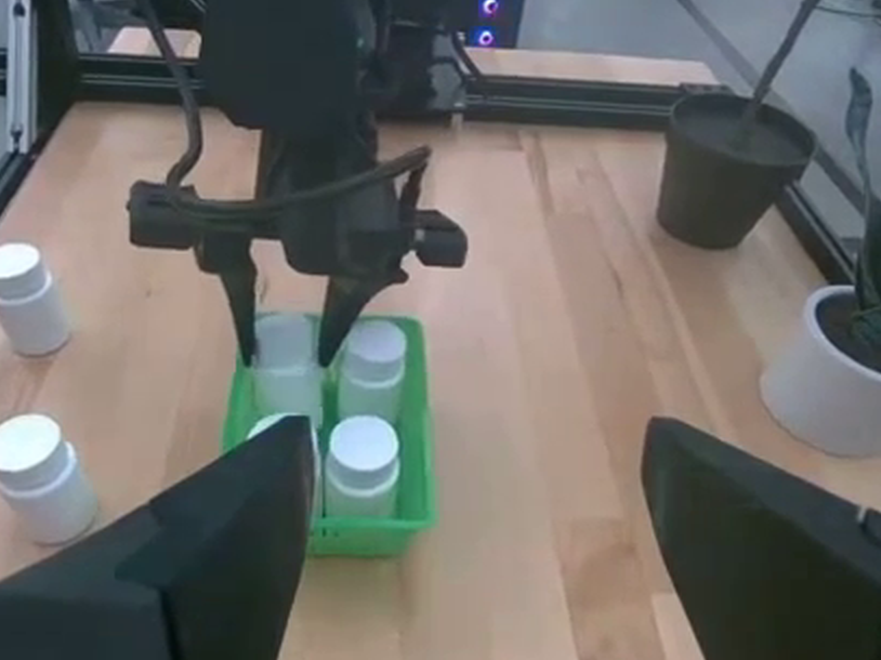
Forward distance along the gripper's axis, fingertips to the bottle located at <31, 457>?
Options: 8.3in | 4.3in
8.3in
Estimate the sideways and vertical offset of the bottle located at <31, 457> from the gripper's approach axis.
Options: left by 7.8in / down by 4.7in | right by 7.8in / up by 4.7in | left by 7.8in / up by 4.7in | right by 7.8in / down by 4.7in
left by 7.8in / down by 4.7in
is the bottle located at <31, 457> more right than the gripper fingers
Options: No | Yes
No
